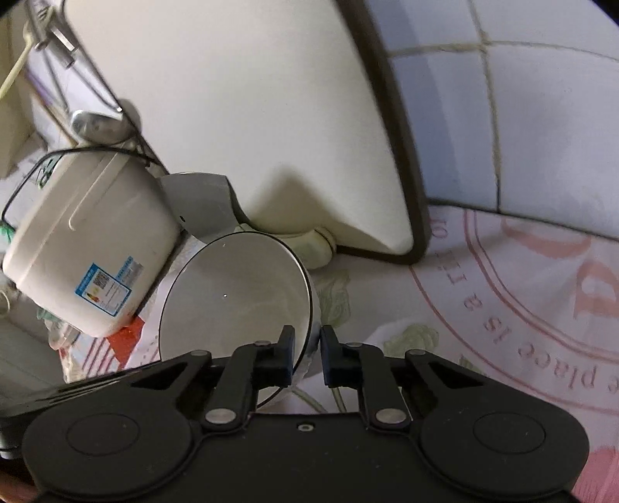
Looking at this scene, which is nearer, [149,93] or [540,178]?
[540,178]

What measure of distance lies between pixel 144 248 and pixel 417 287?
31.7 centimetres

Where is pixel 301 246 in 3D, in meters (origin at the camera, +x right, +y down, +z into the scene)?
(-0.003, -0.017, 0.219)

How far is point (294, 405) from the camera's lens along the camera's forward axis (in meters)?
0.180

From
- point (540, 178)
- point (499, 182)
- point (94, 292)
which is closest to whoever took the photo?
point (540, 178)

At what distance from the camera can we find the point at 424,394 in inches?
2.74

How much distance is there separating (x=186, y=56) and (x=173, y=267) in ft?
0.874

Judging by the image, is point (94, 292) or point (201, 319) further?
point (94, 292)

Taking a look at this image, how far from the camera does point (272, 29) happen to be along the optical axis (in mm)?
106

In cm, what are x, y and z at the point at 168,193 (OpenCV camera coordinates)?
(-17.0, -9.4, 32.1)

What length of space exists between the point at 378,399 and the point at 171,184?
1.064 ft

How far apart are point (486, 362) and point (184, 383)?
0.502 ft

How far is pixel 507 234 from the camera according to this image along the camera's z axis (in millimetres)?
164

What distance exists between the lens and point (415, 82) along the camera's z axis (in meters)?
0.136

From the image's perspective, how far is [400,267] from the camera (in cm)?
19.6

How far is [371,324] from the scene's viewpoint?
0.610ft

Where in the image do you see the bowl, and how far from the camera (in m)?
(236,294), 0.187 m

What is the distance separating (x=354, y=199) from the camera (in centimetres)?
17.7
